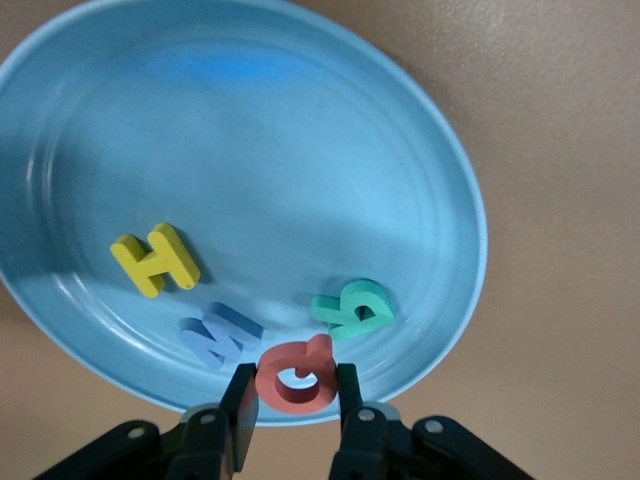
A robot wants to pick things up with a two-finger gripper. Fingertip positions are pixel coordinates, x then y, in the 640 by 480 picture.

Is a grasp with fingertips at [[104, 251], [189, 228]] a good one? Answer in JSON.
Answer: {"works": true}

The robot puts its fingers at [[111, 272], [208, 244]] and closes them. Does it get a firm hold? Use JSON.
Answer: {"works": true}

